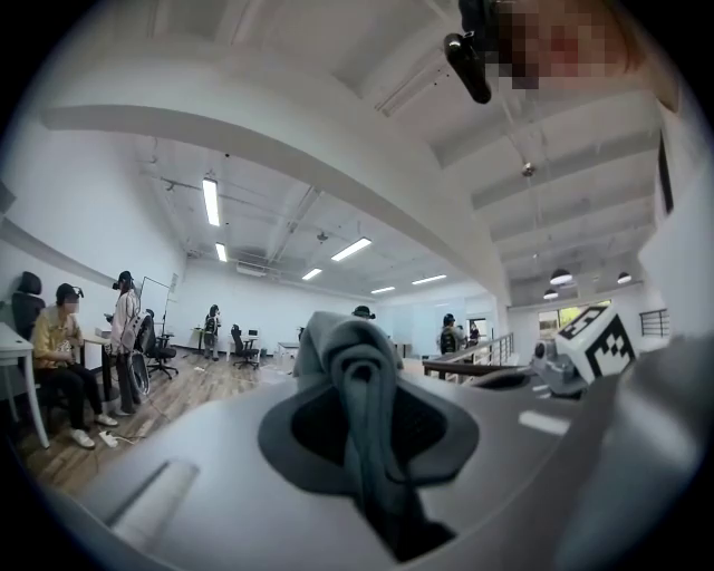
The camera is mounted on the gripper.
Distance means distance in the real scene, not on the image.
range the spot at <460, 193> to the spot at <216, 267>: 6.84 m
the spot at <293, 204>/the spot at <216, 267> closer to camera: The spot at <293, 204>
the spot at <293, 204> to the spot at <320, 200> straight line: 0.56 m
